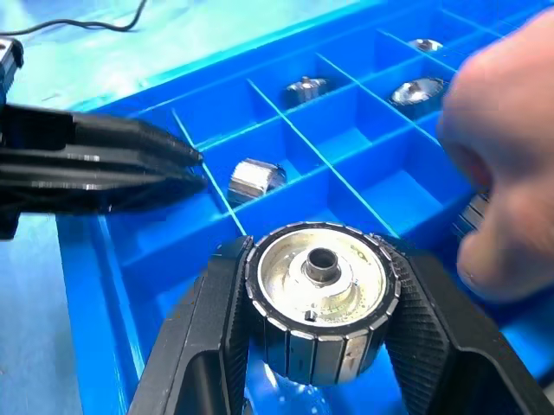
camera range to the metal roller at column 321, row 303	7.3 cm.
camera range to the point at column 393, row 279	7.8 cm.
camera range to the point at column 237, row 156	19.3 cm.
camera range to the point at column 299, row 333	6.8 cm.
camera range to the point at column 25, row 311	18.2 cm.
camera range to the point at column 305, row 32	21.2 cm.
